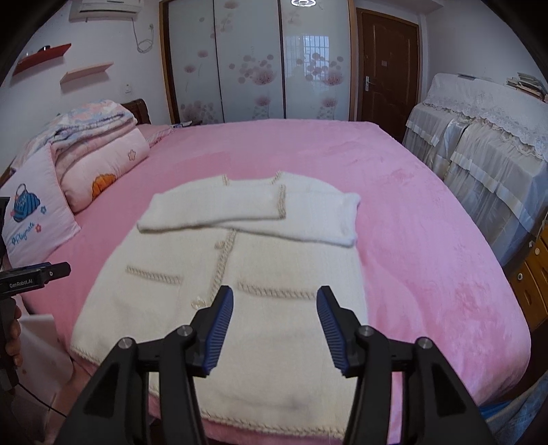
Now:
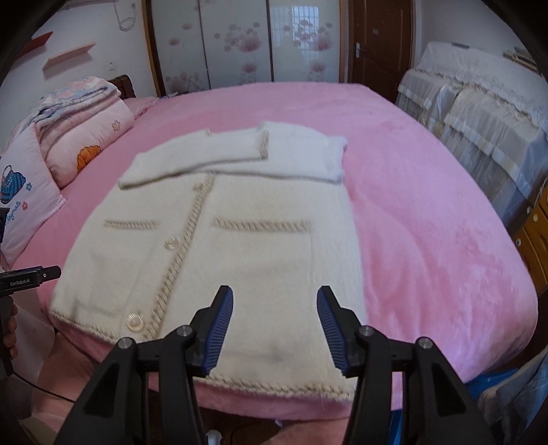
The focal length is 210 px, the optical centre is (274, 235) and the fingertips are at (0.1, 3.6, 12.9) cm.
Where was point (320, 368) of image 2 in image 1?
[329, 414]
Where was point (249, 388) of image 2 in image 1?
[271, 430]
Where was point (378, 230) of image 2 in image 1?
[385, 294]
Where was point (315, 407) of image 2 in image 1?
[323, 443]
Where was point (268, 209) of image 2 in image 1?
[287, 276]
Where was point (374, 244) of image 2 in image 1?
[380, 309]
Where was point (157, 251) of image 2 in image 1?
[184, 309]
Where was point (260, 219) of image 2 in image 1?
[280, 287]
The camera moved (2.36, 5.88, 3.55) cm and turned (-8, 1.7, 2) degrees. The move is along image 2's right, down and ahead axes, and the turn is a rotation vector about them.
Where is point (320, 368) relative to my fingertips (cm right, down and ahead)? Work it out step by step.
Match in image 1: (329, 414)
Lens distortion: too large to triangulate
Depth ≈ 18.1 cm
Right of the camera ≈ 4.7 cm
Down from the camera ≈ 13.6 cm
Offset = (right, down, depth) − fingertips = (4.7, 13.6, 18.1) − (0.1, 3.6, 12.9) = (4.6, 10.0, 5.2) cm
If I closed now, would that point be between the fingertips? no
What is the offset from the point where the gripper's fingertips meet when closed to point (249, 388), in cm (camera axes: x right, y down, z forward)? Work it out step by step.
Match in image 1: (271, 430)
Lens distortion: too large to triangulate
Depth ≈ 17.2 cm
Right of the camera ≈ -2.5 cm
Down from the camera ≈ 15.6 cm
Offset = (right, down, depth) − fingertips = (-2.5, 15.6, 17.2) − (0.1, 3.6, 12.9) = (-2.6, 12.0, 4.3) cm
If I closed now, would that point be between the fingertips? no
